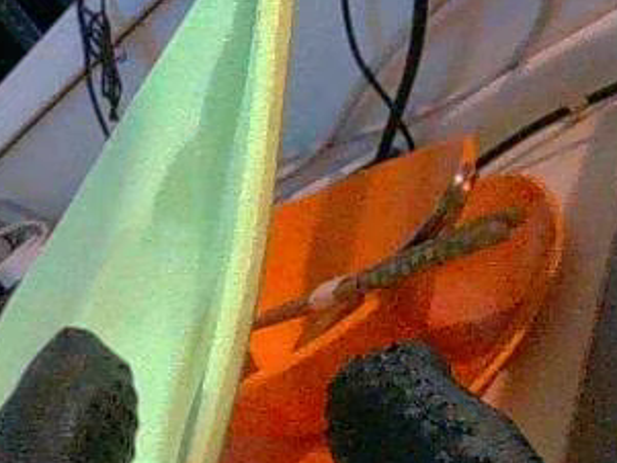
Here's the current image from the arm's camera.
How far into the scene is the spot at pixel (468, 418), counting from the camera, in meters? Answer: Looks like 0.081 meters.
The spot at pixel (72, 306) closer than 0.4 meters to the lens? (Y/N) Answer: Y
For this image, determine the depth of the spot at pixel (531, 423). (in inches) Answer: The depth is 11.1 inches.
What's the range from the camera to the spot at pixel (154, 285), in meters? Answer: 0.185 meters from the camera.
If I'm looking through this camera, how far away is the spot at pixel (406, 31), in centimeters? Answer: It's roughly 48.2 centimeters from the lens.
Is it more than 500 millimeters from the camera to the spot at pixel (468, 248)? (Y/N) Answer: N
